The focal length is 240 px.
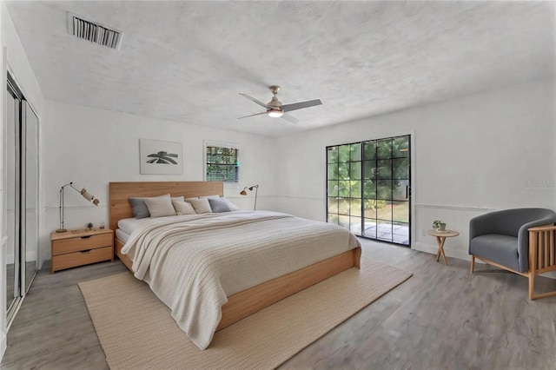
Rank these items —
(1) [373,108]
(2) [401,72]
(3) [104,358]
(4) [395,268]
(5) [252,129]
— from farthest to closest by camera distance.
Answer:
(5) [252,129] > (1) [373,108] > (4) [395,268] > (2) [401,72] > (3) [104,358]

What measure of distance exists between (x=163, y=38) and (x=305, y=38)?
1.23m

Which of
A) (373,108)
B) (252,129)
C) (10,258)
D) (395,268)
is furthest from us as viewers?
(252,129)

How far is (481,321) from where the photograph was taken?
6.84 ft

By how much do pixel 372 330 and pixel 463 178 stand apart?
2923 mm

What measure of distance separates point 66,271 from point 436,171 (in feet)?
18.2

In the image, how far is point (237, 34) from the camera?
2064 mm

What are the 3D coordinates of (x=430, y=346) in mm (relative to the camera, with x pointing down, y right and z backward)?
(1193, 1122, -1786)

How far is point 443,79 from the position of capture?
9.80 ft

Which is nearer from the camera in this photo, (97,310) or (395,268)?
(97,310)

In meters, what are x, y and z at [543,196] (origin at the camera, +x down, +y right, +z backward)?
(0.15, 3.32, -3.03)

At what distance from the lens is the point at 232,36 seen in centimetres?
210

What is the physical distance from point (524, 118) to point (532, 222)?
1486 mm

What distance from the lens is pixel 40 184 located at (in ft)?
10.7

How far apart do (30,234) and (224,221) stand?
7.26ft

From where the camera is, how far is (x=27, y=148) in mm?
2615

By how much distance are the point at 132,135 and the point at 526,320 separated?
18.4 feet

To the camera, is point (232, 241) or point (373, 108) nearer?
point (232, 241)

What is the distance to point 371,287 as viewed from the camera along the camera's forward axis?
108 inches

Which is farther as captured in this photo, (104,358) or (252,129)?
(252,129)

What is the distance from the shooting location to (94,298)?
2479mm

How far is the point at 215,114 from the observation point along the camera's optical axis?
14.4 ft

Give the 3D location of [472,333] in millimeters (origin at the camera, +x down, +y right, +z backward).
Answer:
(1180, 1547, -1933)
